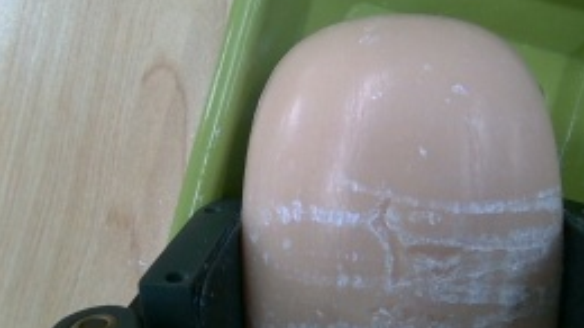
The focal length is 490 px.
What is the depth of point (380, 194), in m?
0.07
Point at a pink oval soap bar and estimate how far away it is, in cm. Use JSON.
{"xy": [403, 183], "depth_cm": 6.9}
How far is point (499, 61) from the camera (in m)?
0.07
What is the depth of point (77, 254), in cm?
13.2
